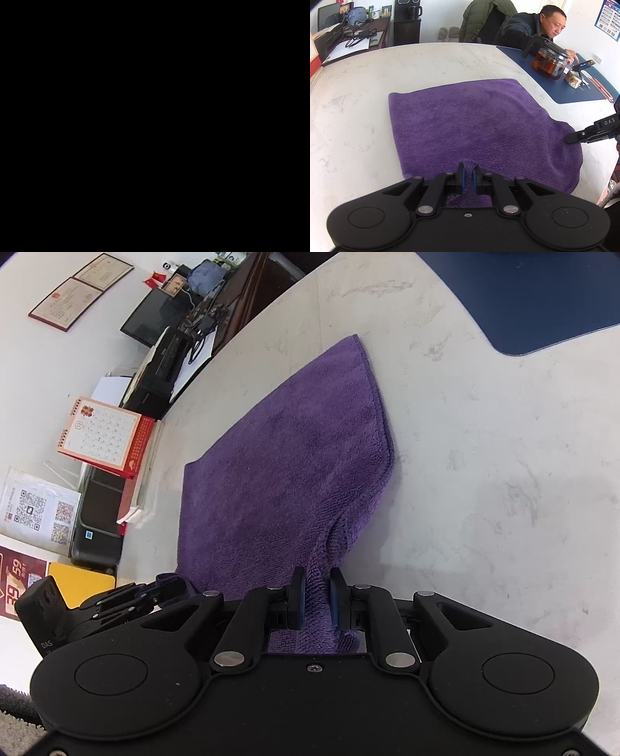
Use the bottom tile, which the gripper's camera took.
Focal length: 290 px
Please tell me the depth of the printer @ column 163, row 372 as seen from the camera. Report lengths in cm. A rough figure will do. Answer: Relative to the camera, the printer @ column 163, row 372 sits at a depth of 83cm.
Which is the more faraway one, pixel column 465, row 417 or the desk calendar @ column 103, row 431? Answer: Depth comparison of pixel column 465, row 417 and the desk calendar @ column 103, row 431: the farther is the desk calendar @ column 103, row 431.
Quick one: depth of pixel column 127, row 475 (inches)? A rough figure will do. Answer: The z-distance from the camera to pixel column 127, row 475 is 26in.
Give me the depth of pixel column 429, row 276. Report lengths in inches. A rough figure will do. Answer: In camera coordinates, pixel column 429, row 276 has a depth of 8in.
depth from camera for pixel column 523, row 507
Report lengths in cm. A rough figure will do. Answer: Pixel column 523, row 507 sits 13cm from the camera.
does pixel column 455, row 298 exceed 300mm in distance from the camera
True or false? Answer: False.
